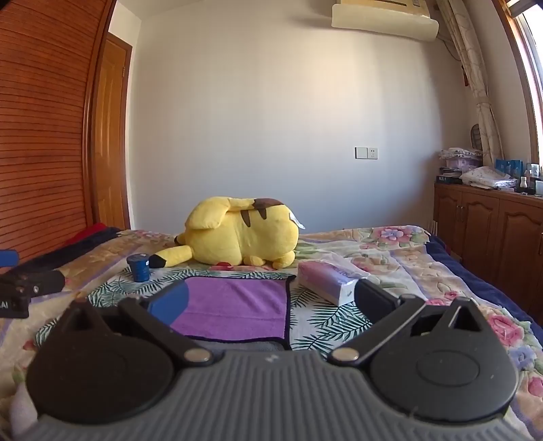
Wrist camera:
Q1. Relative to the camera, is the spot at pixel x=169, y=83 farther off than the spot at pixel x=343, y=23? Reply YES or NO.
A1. YES.

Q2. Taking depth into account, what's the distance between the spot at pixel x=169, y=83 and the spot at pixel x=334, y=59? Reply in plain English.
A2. Roughly 1.27 metres.

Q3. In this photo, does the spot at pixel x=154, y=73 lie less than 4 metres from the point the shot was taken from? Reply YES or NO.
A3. YES.

